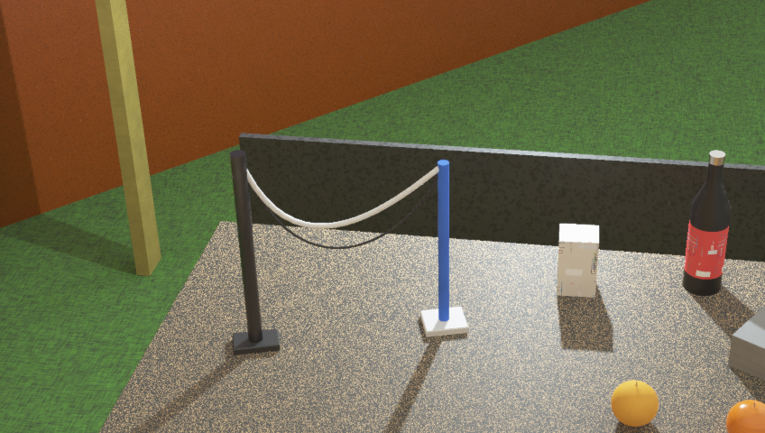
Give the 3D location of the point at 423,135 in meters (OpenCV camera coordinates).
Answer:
(0.163, -0.321, 5.045)

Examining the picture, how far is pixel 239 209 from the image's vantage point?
2267 millimetres

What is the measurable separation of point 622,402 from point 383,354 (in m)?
0.47

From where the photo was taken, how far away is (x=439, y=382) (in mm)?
2320

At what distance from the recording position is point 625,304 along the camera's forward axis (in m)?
2.52

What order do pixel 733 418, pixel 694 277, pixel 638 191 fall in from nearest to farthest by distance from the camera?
pixel 733 418
pixel 694 277
pixel 638 191

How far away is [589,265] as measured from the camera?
250.3 centimetres

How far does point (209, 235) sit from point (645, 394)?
2512 mm

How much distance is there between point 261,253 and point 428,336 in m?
0.47

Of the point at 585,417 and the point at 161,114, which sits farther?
the point at 161,114

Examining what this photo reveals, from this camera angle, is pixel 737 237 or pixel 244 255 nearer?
pixel 244 255

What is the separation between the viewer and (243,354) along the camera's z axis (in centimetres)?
241.0

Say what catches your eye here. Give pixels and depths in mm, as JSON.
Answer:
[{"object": "box", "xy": [577, 260], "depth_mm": 2501}]

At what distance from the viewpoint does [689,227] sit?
249.4cm

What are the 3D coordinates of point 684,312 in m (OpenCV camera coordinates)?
(0.592, 0.189, 2.488)

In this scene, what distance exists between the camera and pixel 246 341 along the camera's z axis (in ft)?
7.94

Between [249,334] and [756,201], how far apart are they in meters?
1.18

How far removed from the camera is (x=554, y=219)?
2925 mm
